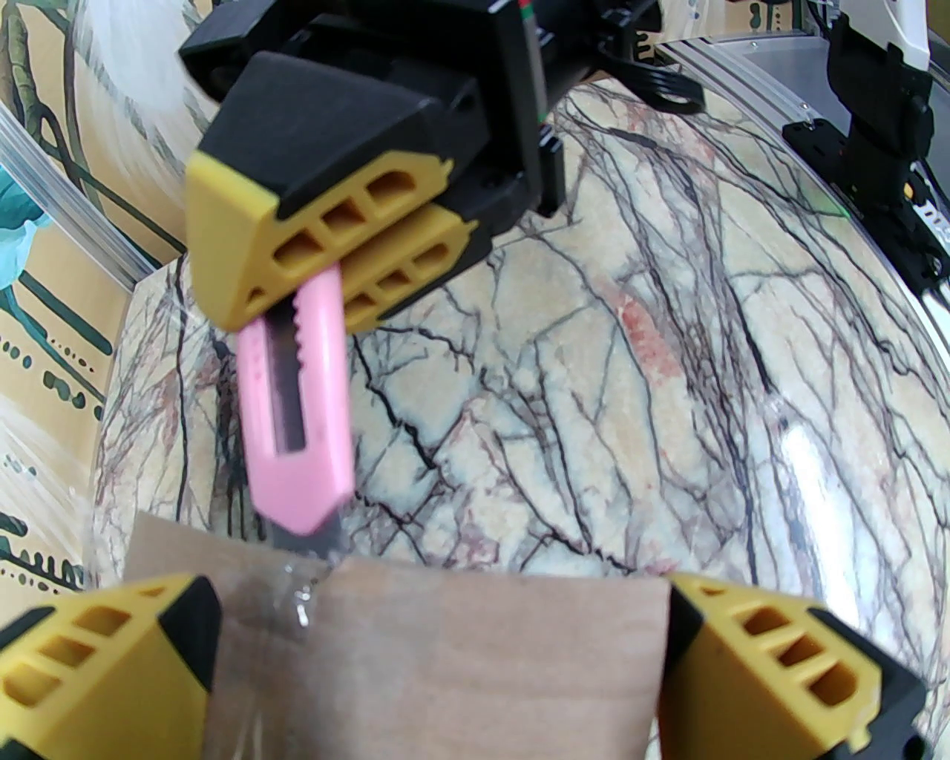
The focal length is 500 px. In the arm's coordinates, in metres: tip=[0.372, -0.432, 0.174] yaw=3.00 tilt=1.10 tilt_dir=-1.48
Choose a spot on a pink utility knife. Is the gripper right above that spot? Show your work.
Pink utility knife: at (292, 352)
Going straight down, the gripper lands at: (405, 593)
Error right in the image ≈ -0.020 m
Error up in the image ≈ 0.053 m
Image right, in the arm's axes = (cos(yaw), sin(yaw)) = (cos(3.00), sin(3.00)) = (-0.990, 0.141)
Image up, in the arm's axes = (-sin(yaw), cos(yaw)) = (-0.141, -0.990)
Move = error right × image right + error up × image up = -0.020 × (-0.990, 0.141) + 0.053 × (-0.141, -0.990) = (0.012, -0.055) m
New position = tip + move = (0.372, -0.432) + (0.012, -0.055) = (0.384, -0.487) m
Length of the move = √(0.012² + (-0.055)²) = 0.056 m
Lined up (within 0.02 m)? 0.056 ≥ 0.02, so no
